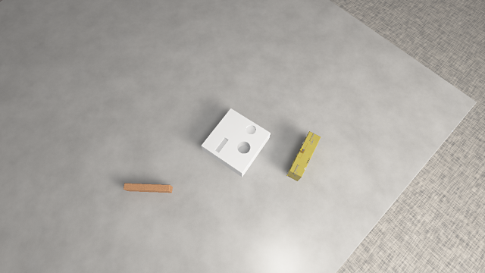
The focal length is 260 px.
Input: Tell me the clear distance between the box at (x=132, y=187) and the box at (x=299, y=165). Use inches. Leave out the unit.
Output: 9.2
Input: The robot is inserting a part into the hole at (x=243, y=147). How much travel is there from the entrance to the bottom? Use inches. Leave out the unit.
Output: 1.0
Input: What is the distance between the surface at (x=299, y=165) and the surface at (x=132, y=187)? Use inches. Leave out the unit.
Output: 12.9
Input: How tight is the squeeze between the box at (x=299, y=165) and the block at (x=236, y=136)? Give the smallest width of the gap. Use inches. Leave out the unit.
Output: 2.7
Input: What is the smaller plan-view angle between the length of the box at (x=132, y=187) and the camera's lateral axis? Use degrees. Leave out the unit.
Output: 2
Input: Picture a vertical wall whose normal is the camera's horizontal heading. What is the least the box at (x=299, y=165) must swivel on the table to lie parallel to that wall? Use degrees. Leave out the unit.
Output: 61
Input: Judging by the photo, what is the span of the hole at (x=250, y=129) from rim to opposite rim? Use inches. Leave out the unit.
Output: 0.8
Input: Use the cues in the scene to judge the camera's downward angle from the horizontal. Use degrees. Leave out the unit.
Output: 68
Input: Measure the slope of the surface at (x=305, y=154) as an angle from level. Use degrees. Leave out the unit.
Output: 0
